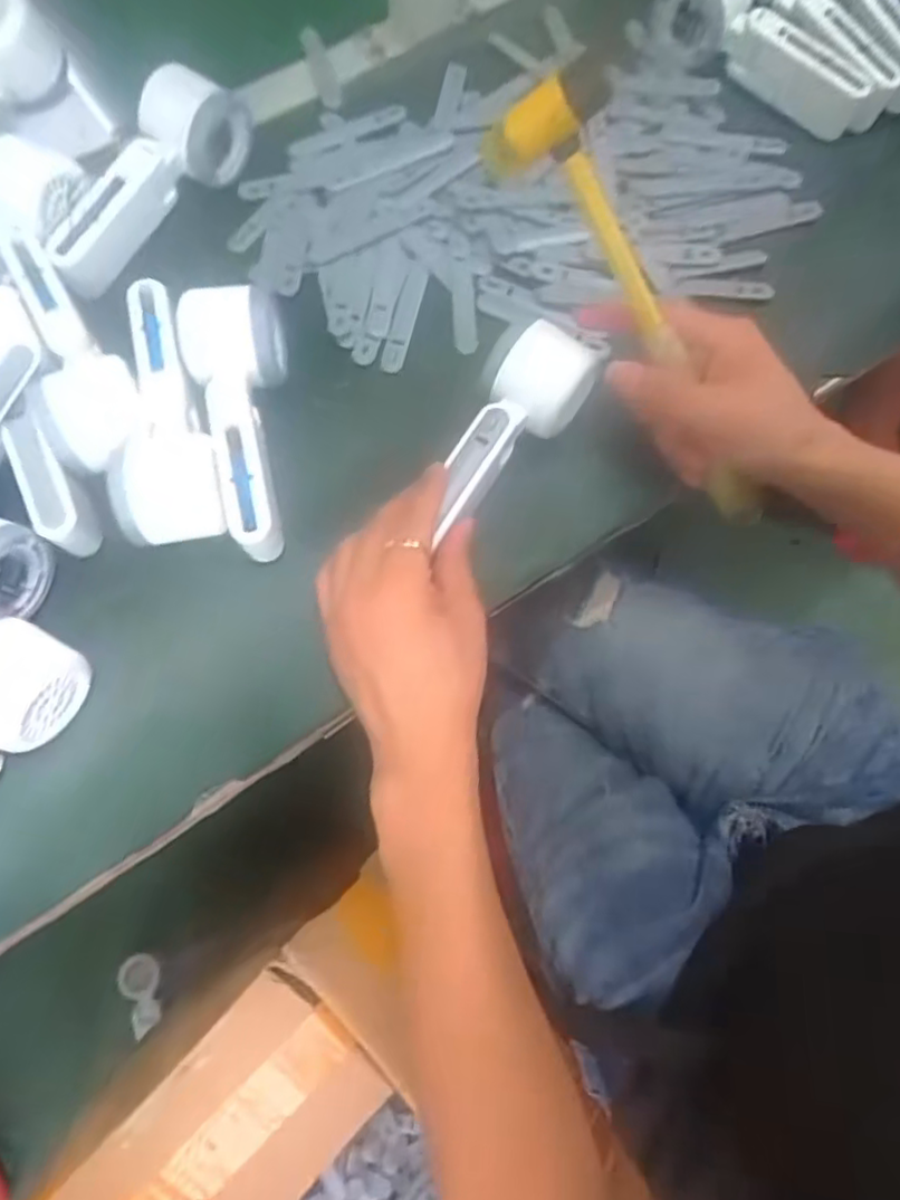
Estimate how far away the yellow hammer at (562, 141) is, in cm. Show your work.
Opposite edges: (564, 67), (725, 515)
True size parallel to the image plane ~ 25.4 cm
Apparent size = sqrt((725 - 564)**2 + (515 - 67)**2) = 476 px
Focal length ~ 710 px
Depth = focal length * true size / apparent size = 710 * 25.4 / 476 = 37.9 cm
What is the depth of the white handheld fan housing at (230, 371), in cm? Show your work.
Opposite edges: (221, 286), (275, 561)
True size parallel to the image plane ~ 16.8 cm
Apparent size = sqrt((275 - 221)**2 + (561 - 286)**2) = 280 px
Depth = focal length * true size / apparent size = 710 * 16.8 / 280 = 42.6 cm
